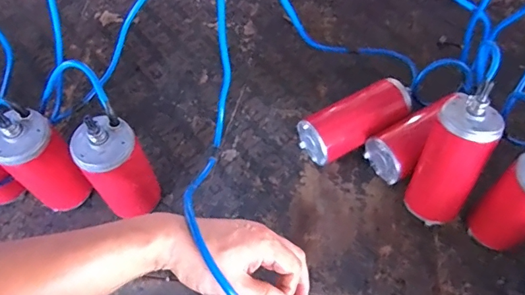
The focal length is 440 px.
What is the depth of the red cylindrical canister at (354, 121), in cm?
69.4
